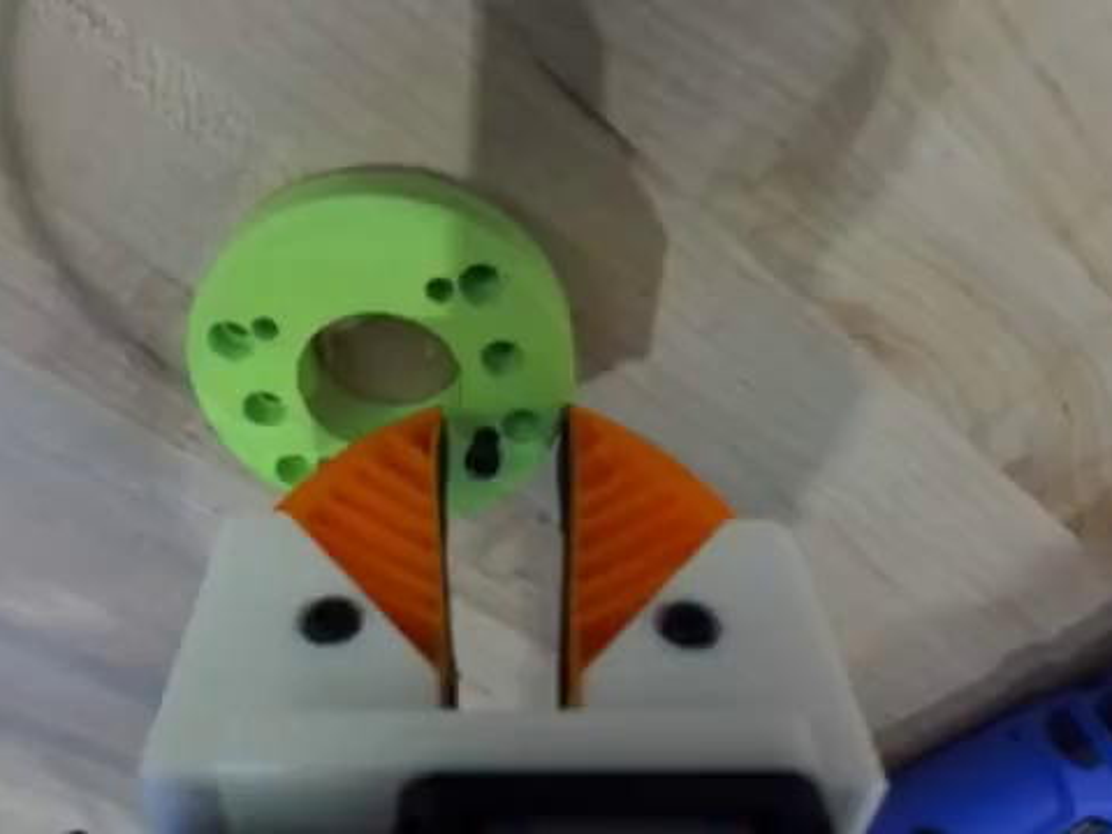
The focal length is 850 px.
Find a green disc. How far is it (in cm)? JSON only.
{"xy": [367, 244], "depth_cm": 17.2}
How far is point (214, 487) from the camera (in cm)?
23.7
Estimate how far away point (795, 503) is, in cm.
23.8
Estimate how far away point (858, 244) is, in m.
0.193
